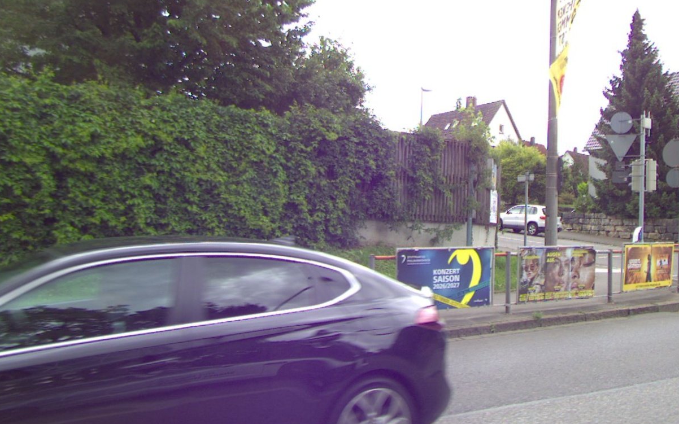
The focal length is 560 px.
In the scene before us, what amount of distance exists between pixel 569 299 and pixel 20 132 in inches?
382

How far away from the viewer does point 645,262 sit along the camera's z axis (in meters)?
10.8

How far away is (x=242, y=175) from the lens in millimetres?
10940

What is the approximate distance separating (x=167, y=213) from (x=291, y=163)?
2.73 metres

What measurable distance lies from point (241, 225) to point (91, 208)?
2.61 metres

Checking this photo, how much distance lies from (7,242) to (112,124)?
2455mm

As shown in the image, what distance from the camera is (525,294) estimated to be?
911cm

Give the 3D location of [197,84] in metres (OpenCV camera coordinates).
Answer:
(-3.14, -2.73, 12.57)

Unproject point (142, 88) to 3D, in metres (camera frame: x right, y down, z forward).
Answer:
(-4.12, -2.49, 11.88)

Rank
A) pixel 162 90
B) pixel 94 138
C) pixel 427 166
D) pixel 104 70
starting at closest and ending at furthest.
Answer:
pixel 94 138 → pixel 104 70 → pixel 162 90 → pixel 427 166

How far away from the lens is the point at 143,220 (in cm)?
997

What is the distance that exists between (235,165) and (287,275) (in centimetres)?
799

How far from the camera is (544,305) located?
9243 mm

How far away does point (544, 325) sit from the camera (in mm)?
8269

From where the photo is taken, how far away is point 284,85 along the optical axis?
14534 millimetres

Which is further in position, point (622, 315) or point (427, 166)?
point (427, 166)

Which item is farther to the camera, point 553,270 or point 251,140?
point 251,140

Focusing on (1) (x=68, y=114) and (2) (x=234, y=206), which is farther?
(2) (x=234, y=206)

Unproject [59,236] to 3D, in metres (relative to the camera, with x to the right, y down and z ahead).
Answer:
(-4.54, 0.38, 9.30)

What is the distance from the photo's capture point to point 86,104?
965 centimetres

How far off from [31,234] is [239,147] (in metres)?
3.83

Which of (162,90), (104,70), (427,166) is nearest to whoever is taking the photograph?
(104,70)

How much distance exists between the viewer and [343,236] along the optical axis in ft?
40.1
